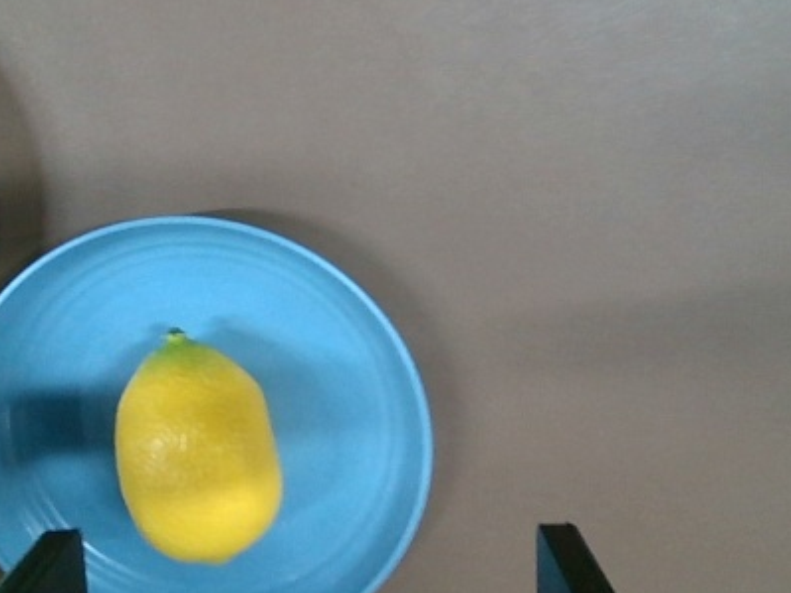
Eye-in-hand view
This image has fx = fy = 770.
| fingertip distance (the lemon at <197, 461>) (cm) | 12.6 |
| fingertip distance (the blue plate at <56, 348>) (cm) | 20.1 |
